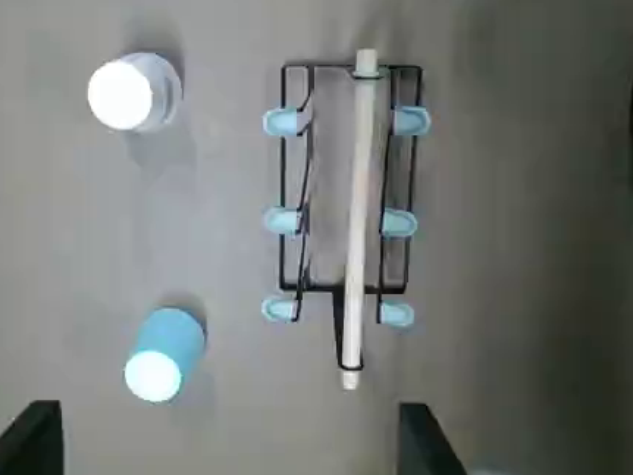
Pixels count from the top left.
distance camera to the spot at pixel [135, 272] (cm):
60.5
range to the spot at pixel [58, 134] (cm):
56.2
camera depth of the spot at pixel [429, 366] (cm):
63.8
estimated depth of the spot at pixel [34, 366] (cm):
63.5
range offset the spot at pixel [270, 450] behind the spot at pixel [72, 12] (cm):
13.8
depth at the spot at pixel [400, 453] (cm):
13.7
